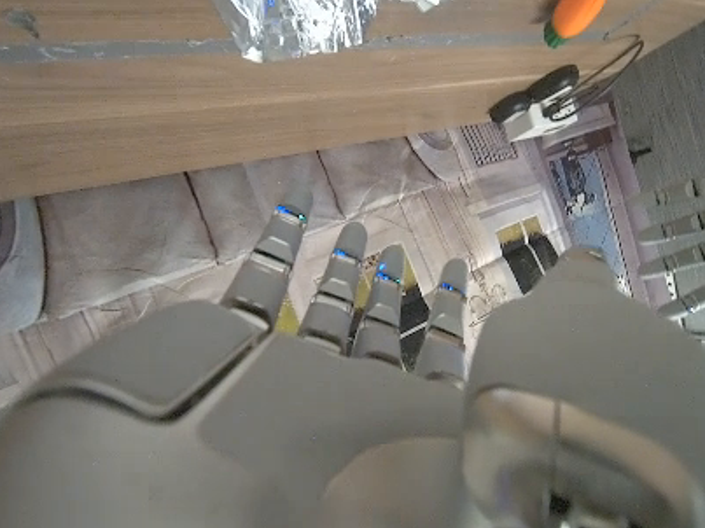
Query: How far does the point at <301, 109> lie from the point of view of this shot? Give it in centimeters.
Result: 45.9 centimeters, roughly.
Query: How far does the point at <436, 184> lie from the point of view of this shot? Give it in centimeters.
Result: 66.0 centimeters, roughly.
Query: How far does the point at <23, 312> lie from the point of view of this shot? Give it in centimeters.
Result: 49.0 centimeters, roughly.
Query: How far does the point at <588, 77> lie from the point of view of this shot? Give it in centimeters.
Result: 65.4 centimeters, roughly.
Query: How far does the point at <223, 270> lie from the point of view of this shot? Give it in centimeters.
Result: 54.8 centimeters, roughly.
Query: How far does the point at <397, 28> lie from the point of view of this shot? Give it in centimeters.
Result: 34.9 centimeters, roughly.
